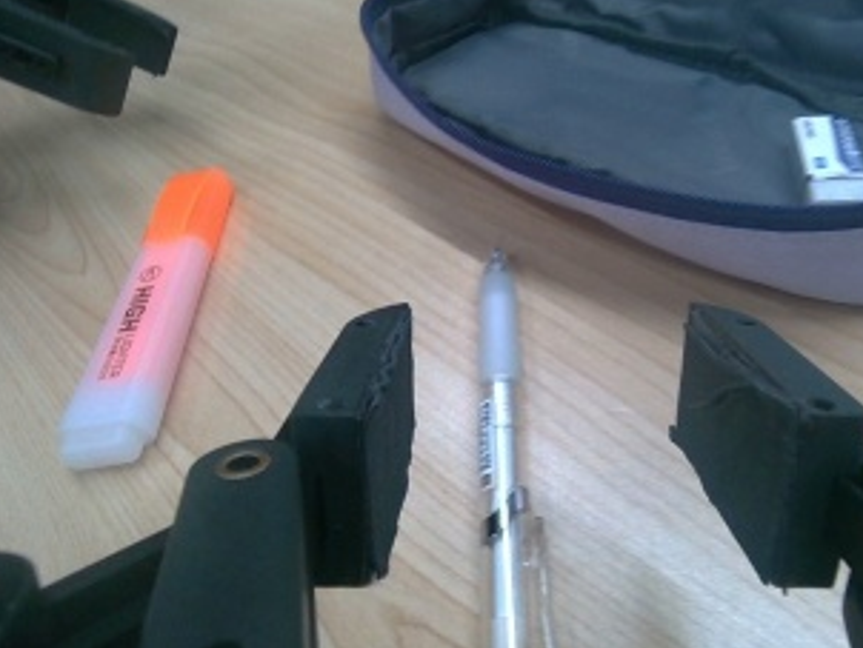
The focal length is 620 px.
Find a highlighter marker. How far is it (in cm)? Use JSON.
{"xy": [115, 409], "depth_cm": 16.8}
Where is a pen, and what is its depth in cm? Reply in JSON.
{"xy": [512, 529], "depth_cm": 13.8}
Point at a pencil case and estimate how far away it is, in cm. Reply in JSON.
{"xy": [761, 115], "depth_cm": 22.4}
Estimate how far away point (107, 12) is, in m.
0.259
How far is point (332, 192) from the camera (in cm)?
24.0
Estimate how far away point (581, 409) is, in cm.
16.5
